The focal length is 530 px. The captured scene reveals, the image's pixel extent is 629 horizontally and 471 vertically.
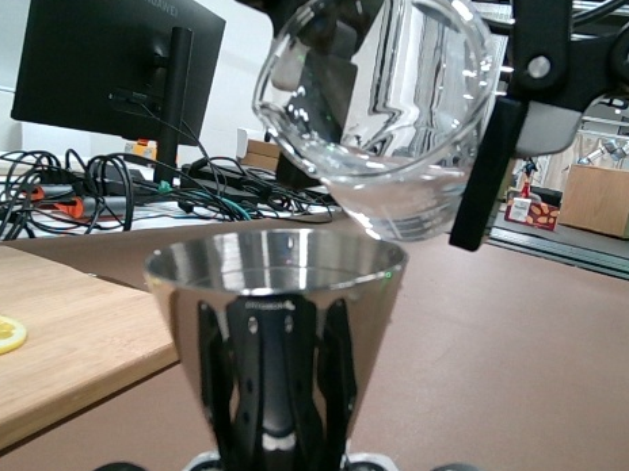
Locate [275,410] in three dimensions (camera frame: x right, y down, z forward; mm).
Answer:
(-6, 30, 89)

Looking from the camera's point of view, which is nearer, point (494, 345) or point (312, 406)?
point (312, 406)

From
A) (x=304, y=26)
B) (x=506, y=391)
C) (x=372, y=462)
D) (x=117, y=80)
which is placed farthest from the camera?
(x=117, y=80)

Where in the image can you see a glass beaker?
(380, 100)

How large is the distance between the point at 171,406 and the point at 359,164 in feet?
0.714

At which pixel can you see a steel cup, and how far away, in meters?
(274, 297), 0.082 meters

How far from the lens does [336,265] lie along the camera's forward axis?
12.4cm

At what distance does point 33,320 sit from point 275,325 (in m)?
0.316

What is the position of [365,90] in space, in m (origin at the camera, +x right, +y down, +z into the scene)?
(0.015, -0.041, 0.149)

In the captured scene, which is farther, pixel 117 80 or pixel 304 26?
pixel 117 80

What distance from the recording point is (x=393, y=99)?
0.145 meters

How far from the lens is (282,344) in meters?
0.084

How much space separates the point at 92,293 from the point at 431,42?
352mm

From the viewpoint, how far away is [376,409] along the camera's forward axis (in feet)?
1.137

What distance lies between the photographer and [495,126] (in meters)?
0.151

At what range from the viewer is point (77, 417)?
27.5cm

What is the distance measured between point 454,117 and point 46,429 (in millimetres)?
244

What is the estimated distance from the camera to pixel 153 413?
0.960ft

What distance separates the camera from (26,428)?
0.822 ft
